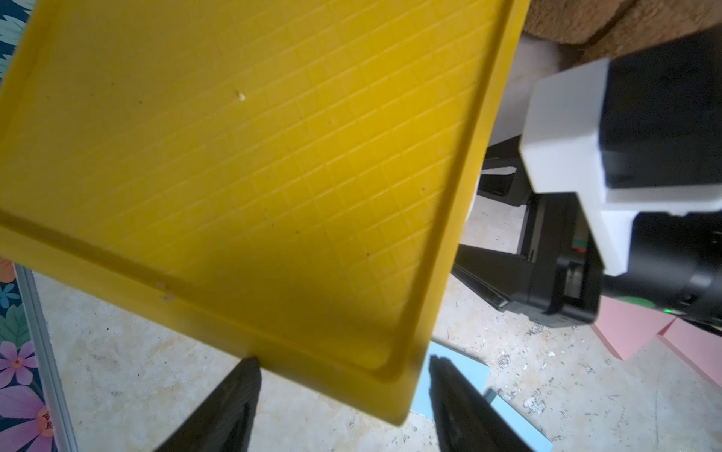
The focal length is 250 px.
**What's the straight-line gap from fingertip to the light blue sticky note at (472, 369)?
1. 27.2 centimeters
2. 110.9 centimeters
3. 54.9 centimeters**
1

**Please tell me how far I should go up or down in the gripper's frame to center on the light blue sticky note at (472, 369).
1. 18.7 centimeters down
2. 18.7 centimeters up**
1

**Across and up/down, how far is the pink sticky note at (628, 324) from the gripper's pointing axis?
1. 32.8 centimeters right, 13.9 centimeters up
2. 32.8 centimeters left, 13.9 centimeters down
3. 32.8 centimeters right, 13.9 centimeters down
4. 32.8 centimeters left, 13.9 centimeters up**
3

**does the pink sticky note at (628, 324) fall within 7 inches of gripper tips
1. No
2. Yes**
1

